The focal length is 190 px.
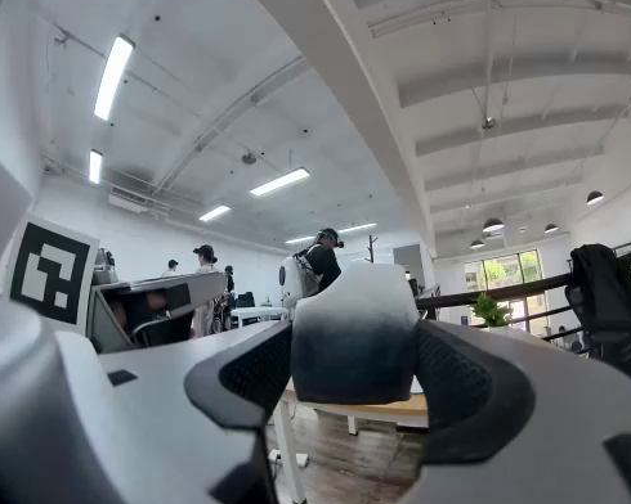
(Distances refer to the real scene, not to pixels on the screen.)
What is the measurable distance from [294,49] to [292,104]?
39.22 inches

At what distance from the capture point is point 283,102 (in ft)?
8.046

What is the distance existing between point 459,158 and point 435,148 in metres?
0.946

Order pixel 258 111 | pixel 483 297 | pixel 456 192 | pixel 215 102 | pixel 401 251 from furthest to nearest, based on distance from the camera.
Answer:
pixel 401 251 → pixel 456 192 → pixel 258 111 → pixel 215 102 → pixel 483 297

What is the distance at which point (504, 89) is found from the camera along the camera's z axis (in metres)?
1.493

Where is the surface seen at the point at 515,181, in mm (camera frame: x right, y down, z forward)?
(5844, -1947, 3661)

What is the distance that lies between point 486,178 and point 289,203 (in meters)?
5.875

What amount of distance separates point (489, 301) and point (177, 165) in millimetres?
5153

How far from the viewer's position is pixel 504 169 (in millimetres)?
3320

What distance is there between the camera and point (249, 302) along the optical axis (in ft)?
22.478

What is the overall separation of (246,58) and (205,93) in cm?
82.1

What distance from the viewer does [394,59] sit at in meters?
1.628

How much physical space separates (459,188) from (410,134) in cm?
289.2

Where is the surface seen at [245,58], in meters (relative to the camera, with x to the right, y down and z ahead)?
(-0.940, -2.197, 1.624)

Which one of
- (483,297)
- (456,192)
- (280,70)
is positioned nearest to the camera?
(483,297)

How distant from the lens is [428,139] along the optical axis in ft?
10.312

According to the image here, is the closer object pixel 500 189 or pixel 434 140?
pixel 434 140

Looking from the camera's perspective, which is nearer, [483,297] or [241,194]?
[483,297]

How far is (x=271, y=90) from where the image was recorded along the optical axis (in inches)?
80.96

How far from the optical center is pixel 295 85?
215.2cm

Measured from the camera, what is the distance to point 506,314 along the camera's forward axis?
760 millimetres

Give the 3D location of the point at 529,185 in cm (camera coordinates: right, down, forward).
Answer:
(656.0, -189.3, 359.0)

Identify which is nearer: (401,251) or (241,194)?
(241,194)
